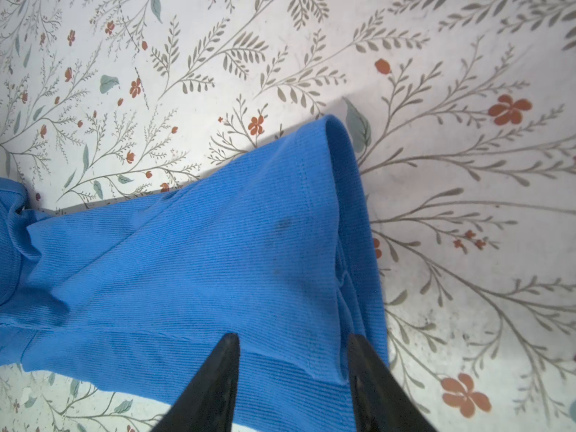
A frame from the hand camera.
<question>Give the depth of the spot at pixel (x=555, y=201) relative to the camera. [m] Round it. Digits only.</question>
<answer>0.10</answer>
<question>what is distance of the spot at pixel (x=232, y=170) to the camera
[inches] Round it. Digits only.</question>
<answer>6</answer>
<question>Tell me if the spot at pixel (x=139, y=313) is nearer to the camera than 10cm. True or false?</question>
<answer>False</answer>
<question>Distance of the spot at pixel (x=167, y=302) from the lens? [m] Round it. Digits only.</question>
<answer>0.19</answer>
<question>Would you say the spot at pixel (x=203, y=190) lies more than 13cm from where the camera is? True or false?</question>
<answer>True</answer>
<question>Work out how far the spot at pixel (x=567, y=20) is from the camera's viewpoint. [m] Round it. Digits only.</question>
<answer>0.10</answer>
